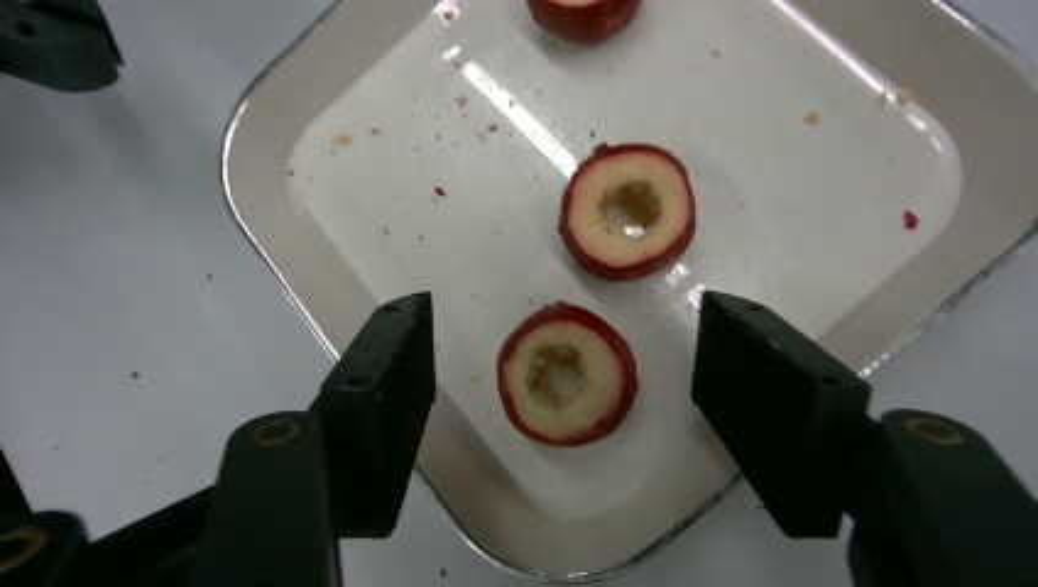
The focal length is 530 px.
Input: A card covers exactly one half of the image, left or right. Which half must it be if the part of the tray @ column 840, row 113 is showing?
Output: left
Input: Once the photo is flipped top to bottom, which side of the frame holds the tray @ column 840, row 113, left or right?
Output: right
